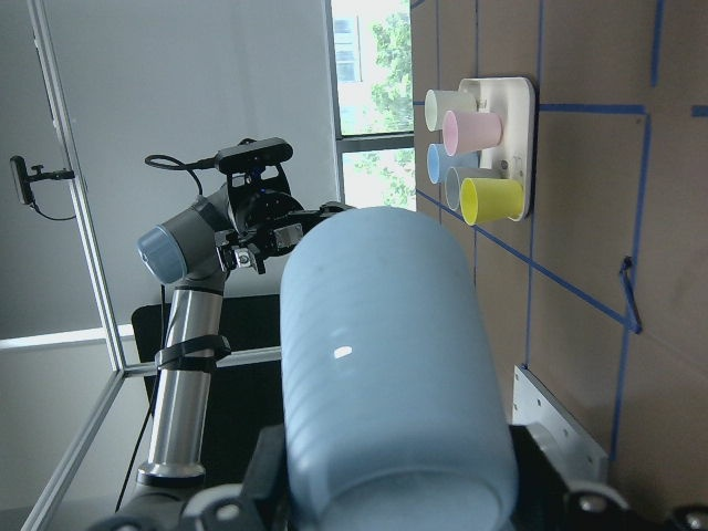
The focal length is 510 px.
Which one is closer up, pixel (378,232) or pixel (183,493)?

Pixel (378,232).

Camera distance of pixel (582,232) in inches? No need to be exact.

26 inches.

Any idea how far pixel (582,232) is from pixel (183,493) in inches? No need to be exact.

25 inches.

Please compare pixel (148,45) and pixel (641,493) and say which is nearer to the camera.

Pixel (641,493).

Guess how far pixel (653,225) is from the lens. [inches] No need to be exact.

21 inches.

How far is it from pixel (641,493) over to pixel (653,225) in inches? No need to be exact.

13 inches.

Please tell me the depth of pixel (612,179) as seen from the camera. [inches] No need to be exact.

23 inches.

